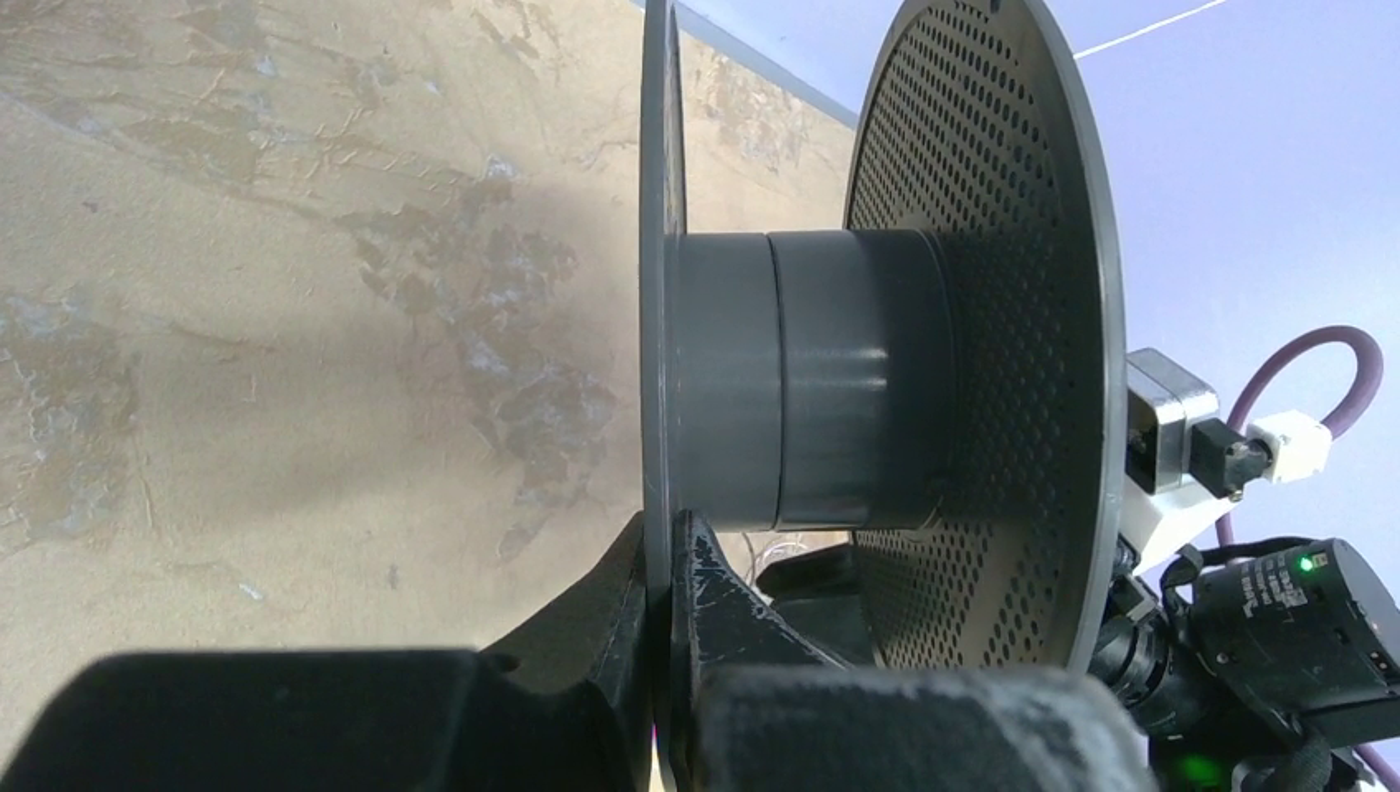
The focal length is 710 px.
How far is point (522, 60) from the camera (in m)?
0.386
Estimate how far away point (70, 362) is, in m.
0.219
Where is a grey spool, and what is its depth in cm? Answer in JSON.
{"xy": [882, 358], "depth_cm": 16.1}
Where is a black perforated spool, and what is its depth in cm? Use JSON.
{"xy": [979, 164], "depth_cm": 14.7}
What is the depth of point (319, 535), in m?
0.272
